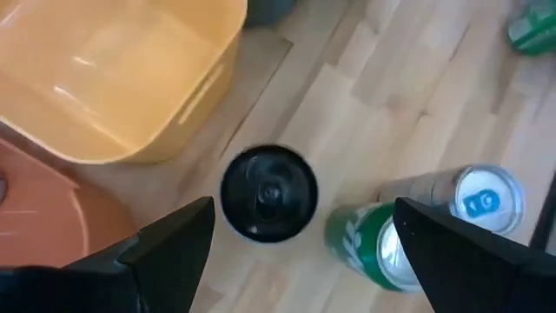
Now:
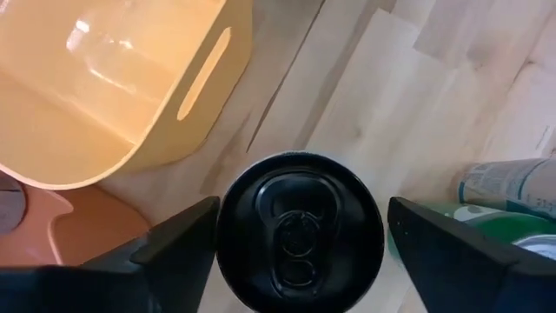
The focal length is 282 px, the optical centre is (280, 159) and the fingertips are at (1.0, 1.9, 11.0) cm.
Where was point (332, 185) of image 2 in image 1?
[291, 166]
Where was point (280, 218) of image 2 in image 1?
[261, 180]
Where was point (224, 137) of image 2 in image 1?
[200, 148]
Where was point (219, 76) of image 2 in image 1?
[208, 97]
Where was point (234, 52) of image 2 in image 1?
[220, 83]
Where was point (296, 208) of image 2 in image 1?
[271, 174]
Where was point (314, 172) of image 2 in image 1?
[282, 158]
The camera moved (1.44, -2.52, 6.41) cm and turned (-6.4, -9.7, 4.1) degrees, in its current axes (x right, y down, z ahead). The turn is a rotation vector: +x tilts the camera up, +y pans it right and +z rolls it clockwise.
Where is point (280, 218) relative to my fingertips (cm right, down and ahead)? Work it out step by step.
In image 1: (261, 180)
Lens distortion: small
Corrected for the turn = (261, 180) rotated by (6.4, 9.7, -4.1) degrees = (309, 148)
Parallax in y = 148 - 218 = -70 px
Pixels from centre = 148 - 159 = -11 px
Depth = (focal length · move down - pixels from centre · move ahead) / parallax = (282 · (-2.52) - (-11) · 6.41) / (-70) = (-710.64 - (-70.51)) / (-70) = -640.13 / (-70) = 9.1 cm
Right of the camera = (x - centre x) · depth / focal length = (280 - 280) · 9.1 / 282 = 0.0 cm
Down from the camera = (y - centre y) · depth / focal length = (218 - 159) · 9.1 / 282 = 1.9 cm
Offset = (right, down, depth) - fingertips = (0.0, 1.9, 9.1) - (1.0, 1.9, 11.0) = (-1.0, 0.0, -1.9) cm
Between the fingers? yes
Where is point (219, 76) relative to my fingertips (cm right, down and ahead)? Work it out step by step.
In image 1: (208, 97)
Lens distortion: small
Corrected for the turn = (208, 97) rotated by (6.4, 9.7, -4.1) degrees = (250, 69)
Parallax in x = 250 - 219 = 31 px
Pixels from centre = 250 - 280 = -30 px
Depth = (focal length · move right - pixels from centre · move ahead) / parallax = (282 · 1.44 - (-30) · 6.41) / 31 = (406.08 - (-192.3)) / 31 = 598.38 / 31 = 19.3 cm
Right of the camera = (x - centre x) · depth / focal length = (219 - 280) · 19.3 / 282 = -4.2 cm
Down from the camera = (y - centre y) · depth / focal length = (76 - 159) · 19.3 / 282 = -5.7 cm
Offset = (right, down, depth) - fingertips = (-4.2, -5.7, 19.3) - (1.0, 1.9, 11.0) = (-5.2, -7.6, 8.3) cm
Between the fingers? no
